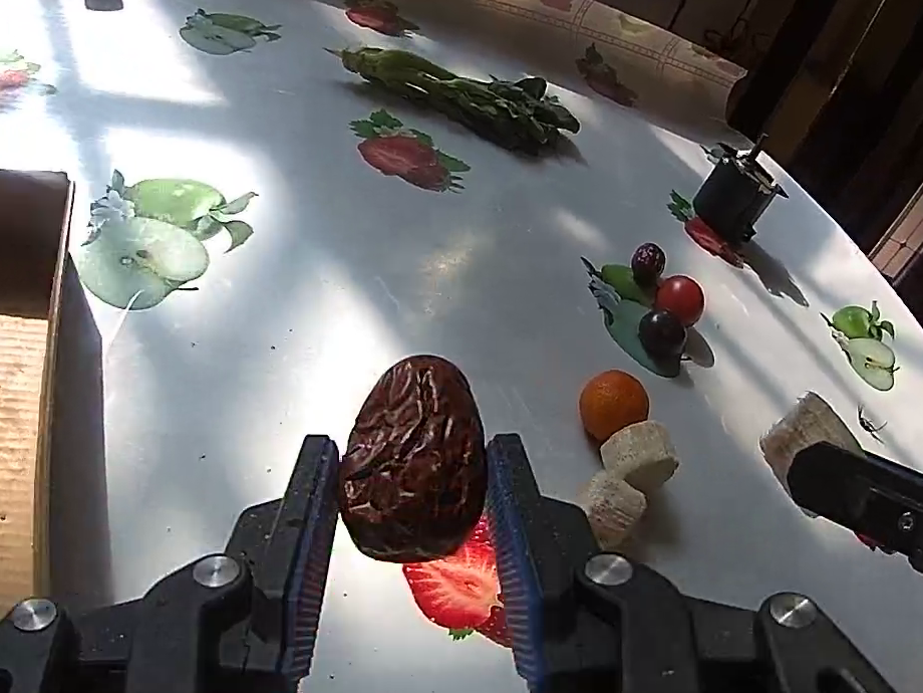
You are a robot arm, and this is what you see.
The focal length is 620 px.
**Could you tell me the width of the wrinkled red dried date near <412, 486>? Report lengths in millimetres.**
approx. 26mm

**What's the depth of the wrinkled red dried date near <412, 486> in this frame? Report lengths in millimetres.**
approx. 104mm

